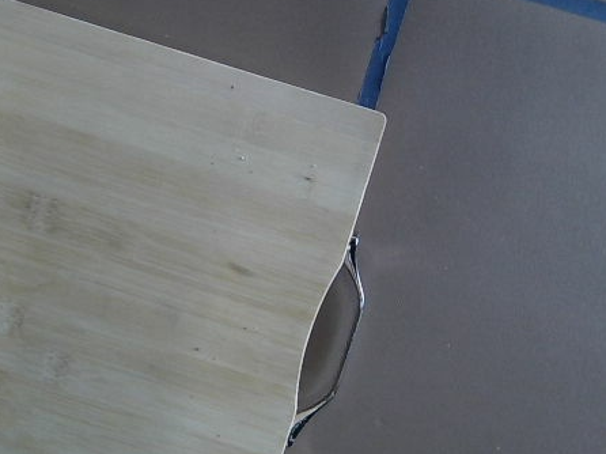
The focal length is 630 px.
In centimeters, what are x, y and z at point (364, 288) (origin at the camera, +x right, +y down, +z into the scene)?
(3.3, 3.3, 34.4)

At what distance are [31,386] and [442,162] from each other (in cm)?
24.9

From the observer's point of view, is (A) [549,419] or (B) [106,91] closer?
(B) [106,91]

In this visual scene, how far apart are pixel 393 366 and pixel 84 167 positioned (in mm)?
196

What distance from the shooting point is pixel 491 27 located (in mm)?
341

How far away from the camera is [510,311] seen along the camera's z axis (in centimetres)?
34.9

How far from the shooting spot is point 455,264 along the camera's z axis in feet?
1.136

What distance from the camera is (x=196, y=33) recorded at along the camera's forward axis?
1.089 ft

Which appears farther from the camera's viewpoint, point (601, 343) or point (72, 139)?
point (601, 343)

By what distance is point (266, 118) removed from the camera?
12.89 inches

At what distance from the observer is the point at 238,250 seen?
1.080 feet

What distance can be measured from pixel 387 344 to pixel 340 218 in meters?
0.074

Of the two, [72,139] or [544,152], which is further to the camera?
[544,152]

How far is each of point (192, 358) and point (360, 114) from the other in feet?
0.511

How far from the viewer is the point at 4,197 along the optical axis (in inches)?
12.63

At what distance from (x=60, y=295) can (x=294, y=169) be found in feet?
0.461

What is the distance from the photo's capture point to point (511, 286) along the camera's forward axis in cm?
34.9

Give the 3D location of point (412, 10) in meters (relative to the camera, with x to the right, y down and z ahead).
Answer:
(0.058, -0.116, 0.338)

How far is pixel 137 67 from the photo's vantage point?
12.70 inches

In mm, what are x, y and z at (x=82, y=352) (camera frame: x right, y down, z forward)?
(-117, 67, 327)

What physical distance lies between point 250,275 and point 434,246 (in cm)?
10.0
